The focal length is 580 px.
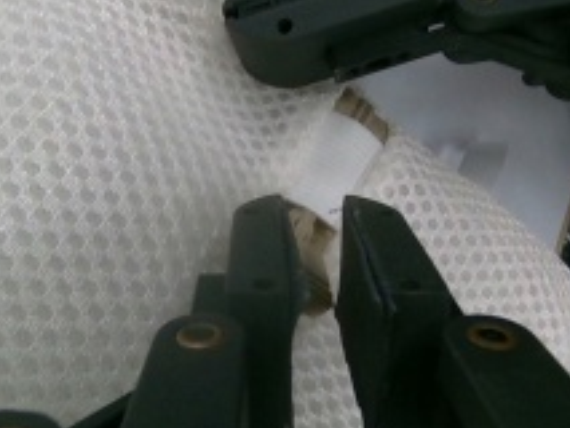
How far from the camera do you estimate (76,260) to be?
10.1cm

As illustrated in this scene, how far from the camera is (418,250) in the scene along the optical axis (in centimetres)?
8.4

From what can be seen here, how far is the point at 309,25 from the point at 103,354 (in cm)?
6.9

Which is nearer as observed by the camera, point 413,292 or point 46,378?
point 413,292

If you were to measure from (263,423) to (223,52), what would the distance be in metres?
0.078

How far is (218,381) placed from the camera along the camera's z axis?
6.2cm

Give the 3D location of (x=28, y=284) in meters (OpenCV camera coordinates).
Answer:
(-0.044, 0.012, 0.097)

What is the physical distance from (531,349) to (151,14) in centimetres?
9.3

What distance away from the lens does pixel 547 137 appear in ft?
0.667

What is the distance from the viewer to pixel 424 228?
0.397 ft

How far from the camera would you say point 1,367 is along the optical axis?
93mm

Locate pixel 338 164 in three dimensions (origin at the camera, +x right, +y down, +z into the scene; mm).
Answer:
(11, -11, 127)

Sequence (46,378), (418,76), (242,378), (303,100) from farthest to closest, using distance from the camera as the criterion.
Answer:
1. (418,76)
2. (303,100)
3. (46,378)
4. (242,378)

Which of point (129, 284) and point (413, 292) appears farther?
point (129, 284)

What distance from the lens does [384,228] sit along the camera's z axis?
9.0 cm

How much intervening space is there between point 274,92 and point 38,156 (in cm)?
5.1

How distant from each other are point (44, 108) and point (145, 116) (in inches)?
0.73

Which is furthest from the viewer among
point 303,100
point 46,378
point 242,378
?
point 303,100

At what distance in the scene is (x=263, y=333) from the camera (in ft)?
0.247

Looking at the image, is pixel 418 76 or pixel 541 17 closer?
pixel 541 17

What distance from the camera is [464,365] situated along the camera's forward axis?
0.066 metres

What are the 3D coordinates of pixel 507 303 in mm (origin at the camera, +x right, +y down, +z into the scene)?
(46, 19, 124)
